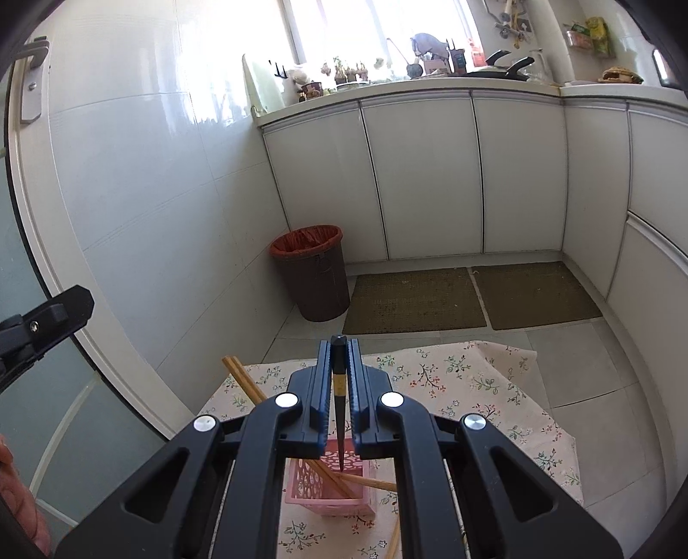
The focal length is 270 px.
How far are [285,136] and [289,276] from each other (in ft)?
1.773

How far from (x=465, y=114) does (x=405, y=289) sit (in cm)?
71.2

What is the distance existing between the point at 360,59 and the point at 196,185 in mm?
1226

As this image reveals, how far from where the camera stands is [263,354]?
87.9 centimetres

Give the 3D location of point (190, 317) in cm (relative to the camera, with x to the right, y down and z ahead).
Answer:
(-37.0, 8.3, 58.2)

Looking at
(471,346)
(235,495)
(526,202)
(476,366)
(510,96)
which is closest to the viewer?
(235,495)

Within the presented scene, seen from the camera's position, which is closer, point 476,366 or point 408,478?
point 408,478

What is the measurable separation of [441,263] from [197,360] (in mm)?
971

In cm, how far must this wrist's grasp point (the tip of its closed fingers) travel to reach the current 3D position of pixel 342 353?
1.5

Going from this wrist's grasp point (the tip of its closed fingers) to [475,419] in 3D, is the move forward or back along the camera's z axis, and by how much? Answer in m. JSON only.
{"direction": "back", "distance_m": 0.065}

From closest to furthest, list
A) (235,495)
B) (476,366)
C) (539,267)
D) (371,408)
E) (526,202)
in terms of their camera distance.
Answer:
(235,495), (371,408), (476,366), (526,202), (539,267)

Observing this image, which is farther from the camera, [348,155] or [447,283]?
[447,283]

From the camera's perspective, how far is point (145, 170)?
0.438 m

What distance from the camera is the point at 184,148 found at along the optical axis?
54.6 cm

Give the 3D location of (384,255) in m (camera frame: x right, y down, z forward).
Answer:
(0.186, -0.120, 1.090)

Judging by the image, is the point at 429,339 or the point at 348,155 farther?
the point at 348,155

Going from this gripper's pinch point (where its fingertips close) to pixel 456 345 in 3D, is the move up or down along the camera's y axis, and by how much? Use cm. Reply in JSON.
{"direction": "down", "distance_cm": 6.3}

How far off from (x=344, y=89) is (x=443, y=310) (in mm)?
1191

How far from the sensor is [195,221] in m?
0.611

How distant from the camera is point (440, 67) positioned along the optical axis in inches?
36.59

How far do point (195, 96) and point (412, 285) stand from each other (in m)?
1.029

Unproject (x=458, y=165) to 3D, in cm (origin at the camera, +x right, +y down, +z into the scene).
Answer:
(42.5, -42.3, 80.9)

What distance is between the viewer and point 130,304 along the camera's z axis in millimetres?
418

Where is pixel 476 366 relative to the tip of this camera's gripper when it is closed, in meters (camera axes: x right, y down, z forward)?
(0.207, 0.088, 0.223)

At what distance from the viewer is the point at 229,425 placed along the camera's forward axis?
0.069m

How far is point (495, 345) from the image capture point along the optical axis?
1.316ft

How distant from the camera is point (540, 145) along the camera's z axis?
0.663 m
